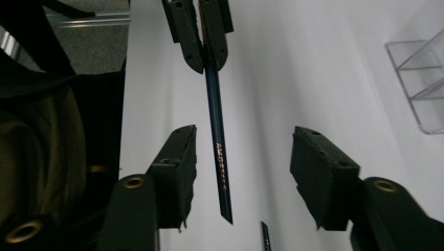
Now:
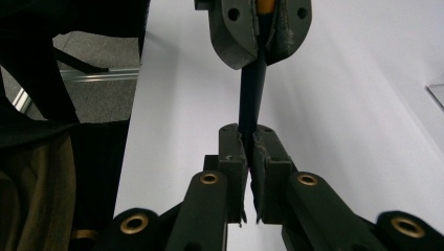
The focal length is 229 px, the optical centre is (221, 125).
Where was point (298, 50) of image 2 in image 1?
[279, 6]
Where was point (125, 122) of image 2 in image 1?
[120, 73]
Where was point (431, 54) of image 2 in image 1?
[400, 11]
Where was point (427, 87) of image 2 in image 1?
[387, 44]
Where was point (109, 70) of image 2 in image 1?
[95, 15]
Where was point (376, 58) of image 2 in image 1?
[349, 14]
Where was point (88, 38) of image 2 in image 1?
out of view
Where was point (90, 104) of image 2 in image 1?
[80, 52]
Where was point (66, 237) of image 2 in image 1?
[83, 171]
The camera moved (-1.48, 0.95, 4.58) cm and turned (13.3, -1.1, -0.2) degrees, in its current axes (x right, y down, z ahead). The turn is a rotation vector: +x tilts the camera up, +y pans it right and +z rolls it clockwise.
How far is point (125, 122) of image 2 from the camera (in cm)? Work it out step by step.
In image 1: (120, 73)
Lens distortion: small
Without the rotation = (120, 73) rotated by (-13.3, 1.1, 0.2) degrees = (128, 127)
Disparity in y = 127 − 122 = 5 px, too small to triangulate
Depth ≈ 39.2 cm
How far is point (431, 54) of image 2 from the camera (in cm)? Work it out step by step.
In image 1: (400, 11)
Lens distortion: small
Without the rotation = (400, 11) rotated by (-13.3, 1.1, 0.2) degrees = (392, 71)
Disparity in x = 392 − 431 = -39 px
Pixels from centre = 392 − 221 = 171 px
Depth = (focal length × move right − pixels from centre × move ahead) / disparity = (229 × (-1.48) − 171 × 4.58) / (-39) = (-338.92 − 783.18) / (-39) = -1122.1 / (-39) = 28.8 cm
